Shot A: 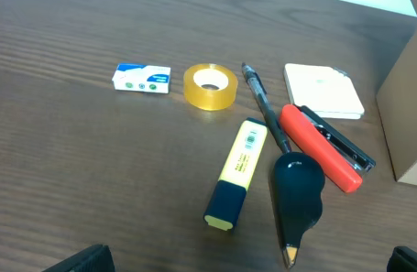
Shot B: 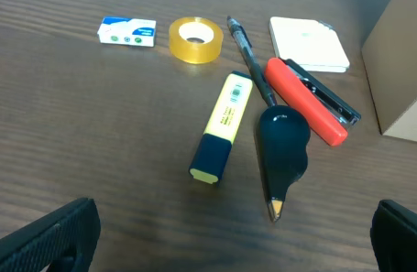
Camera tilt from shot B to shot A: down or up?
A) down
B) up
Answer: B)
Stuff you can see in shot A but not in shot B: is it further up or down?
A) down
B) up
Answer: B)
